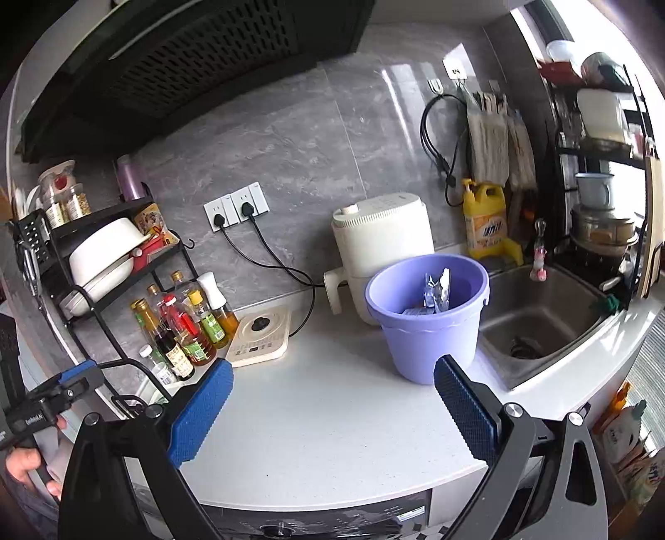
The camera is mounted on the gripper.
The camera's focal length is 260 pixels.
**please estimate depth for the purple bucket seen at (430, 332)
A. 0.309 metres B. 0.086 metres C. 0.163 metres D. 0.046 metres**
A.

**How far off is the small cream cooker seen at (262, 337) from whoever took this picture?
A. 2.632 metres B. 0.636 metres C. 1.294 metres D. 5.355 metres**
B.

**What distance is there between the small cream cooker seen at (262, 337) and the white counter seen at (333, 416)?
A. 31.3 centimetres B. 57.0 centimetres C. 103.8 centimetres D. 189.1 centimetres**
A.

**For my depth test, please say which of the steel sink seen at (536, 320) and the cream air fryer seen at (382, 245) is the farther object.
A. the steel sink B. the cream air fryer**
A.

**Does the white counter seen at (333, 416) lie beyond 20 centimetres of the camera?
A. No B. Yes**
B.

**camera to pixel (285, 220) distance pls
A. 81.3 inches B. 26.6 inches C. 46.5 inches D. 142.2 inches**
B.

